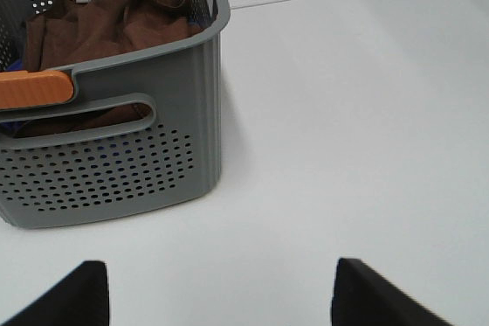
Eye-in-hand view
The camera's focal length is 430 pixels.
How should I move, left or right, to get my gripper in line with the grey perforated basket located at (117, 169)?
The answer is left.
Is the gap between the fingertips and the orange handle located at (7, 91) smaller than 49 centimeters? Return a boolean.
true
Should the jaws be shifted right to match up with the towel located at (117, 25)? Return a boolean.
false
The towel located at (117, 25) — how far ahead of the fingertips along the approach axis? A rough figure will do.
About 0.43 meters, forward only.
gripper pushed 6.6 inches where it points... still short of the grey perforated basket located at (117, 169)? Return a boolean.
true
